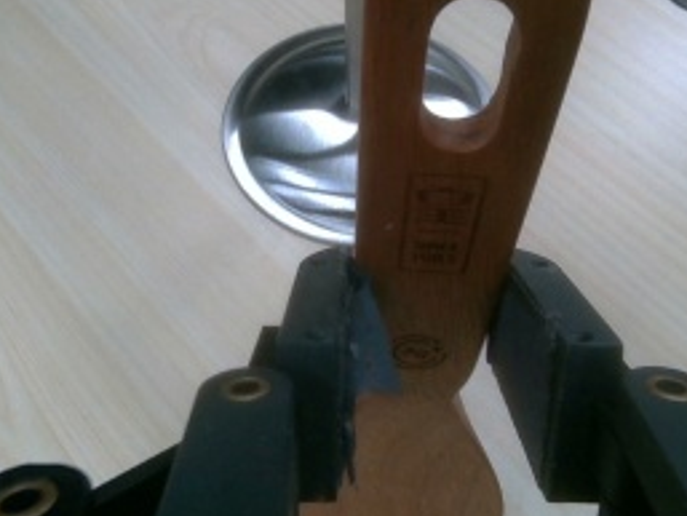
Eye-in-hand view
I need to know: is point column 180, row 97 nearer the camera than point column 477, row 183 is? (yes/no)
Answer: no
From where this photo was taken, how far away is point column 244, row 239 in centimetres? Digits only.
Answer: 28.3
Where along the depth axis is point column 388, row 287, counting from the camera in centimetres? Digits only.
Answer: 9.3
